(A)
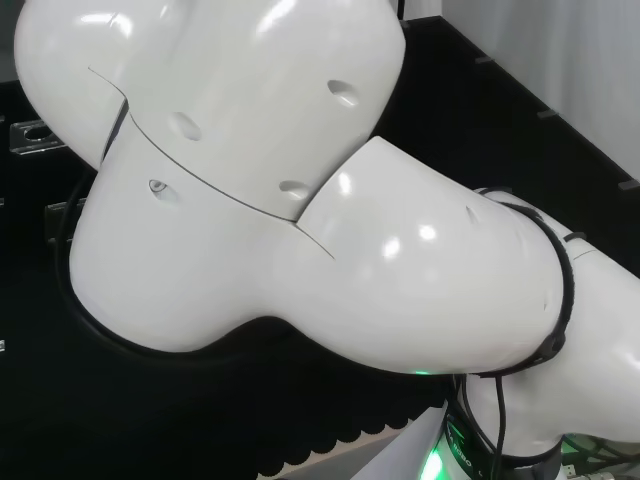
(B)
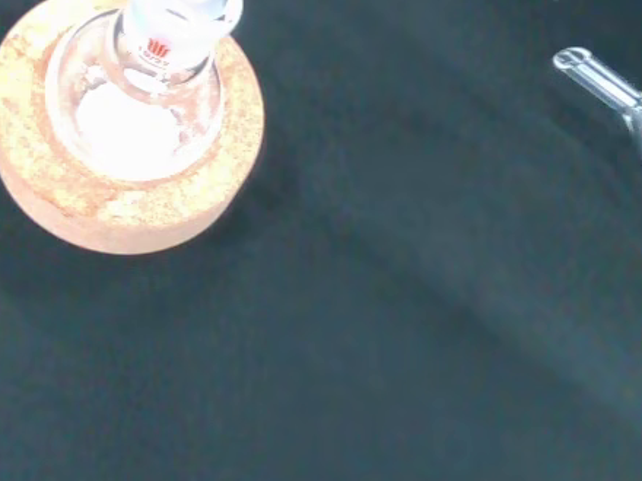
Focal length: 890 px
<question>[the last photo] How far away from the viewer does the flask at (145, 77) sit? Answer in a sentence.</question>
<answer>The depth is 9.1 inches.</answer>
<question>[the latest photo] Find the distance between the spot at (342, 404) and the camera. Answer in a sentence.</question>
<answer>The camera is 11.5 inches from the spot at (342, 404).</answer>
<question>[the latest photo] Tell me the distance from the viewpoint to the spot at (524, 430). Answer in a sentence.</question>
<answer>I'd say 12.3 inches.</answer>
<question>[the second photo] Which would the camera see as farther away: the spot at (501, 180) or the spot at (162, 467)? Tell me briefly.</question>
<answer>The spot at (501, 180).</answer>
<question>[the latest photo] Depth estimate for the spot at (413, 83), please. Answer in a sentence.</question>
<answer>It's 13.2 inches away.</answer>
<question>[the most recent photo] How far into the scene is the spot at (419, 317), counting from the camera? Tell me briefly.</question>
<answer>Approximately 12.2 inches.</answer>
